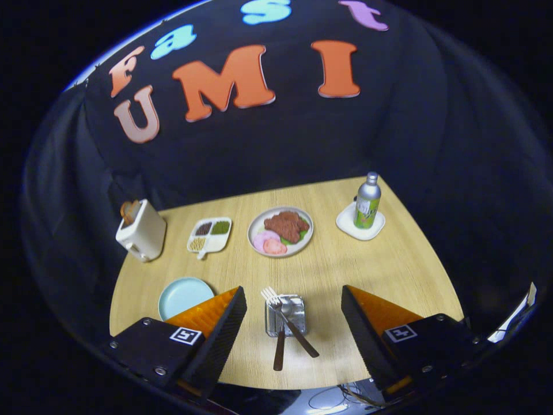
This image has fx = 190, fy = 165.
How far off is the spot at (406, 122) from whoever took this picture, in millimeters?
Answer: Its depth is about 527 millimeters.
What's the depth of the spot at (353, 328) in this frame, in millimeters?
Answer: The camera is 93 millimeters from the spot at (353, 328).
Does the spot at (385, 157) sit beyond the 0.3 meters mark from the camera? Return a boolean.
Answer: True
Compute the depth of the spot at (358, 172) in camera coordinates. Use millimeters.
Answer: Its depth is about 730 millimeters.
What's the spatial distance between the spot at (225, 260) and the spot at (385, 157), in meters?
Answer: Approximately 0.741 meters.
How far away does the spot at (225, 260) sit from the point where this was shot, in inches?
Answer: About 20.7 inches.
